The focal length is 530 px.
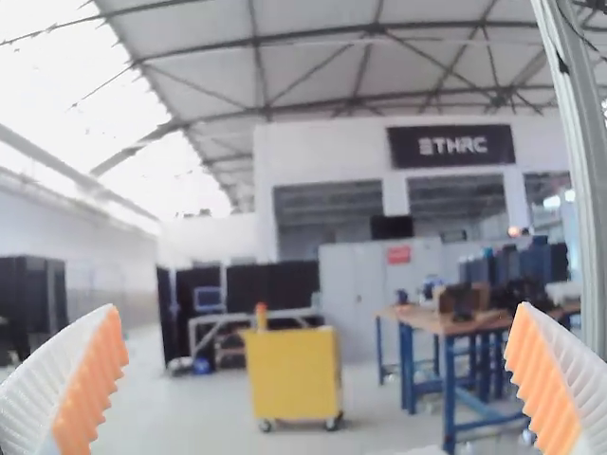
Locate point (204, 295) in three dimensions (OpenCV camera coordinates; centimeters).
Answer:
(-144.4, 76.5, 699.3)

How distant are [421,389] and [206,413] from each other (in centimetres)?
193.2

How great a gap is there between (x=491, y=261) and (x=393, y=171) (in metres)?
3.68

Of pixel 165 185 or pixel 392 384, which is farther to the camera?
pixel 165 185

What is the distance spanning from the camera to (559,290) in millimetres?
2807

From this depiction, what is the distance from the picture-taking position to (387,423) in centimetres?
395.2

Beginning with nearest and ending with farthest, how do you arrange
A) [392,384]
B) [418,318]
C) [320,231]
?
[418,318] < [392,384] < [320,231]

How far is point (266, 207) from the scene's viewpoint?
7.17 meters

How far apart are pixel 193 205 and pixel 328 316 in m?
2.86

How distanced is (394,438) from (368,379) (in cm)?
220.7

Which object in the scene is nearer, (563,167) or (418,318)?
(418,318)

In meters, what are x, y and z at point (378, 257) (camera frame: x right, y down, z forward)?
(0.874, 0.234, 6.680)

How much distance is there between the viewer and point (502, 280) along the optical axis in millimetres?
3248

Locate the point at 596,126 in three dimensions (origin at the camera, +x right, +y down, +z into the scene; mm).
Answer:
(713, -282, 1091)

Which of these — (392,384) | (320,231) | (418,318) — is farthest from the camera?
(320,231)

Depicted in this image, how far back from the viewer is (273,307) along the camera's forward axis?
22.403 feet

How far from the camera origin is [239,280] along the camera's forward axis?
6.92m

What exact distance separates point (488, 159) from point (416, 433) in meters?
4.18

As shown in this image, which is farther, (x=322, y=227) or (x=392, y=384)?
(x=322, y=227)

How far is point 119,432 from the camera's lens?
3627 mm

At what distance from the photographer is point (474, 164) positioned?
6547 mm

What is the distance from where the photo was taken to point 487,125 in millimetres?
6562

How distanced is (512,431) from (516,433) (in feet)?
0.15
